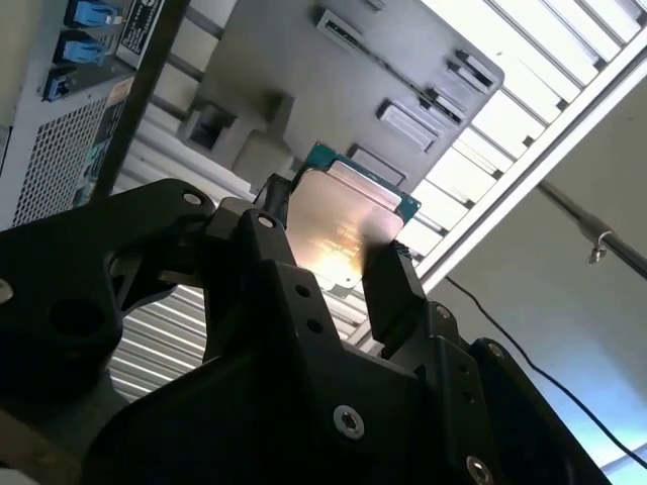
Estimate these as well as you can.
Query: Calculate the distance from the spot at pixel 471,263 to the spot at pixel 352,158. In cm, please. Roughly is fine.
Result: 123cm
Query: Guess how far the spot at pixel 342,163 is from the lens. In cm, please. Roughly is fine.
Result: 13cm
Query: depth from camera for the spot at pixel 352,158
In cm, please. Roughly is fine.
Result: 36cm
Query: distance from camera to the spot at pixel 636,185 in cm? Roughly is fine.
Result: 133cm
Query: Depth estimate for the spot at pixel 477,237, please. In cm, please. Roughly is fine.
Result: 43cm
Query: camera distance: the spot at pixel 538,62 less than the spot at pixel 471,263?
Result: yes
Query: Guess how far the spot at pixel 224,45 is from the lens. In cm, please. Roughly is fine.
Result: 33cm
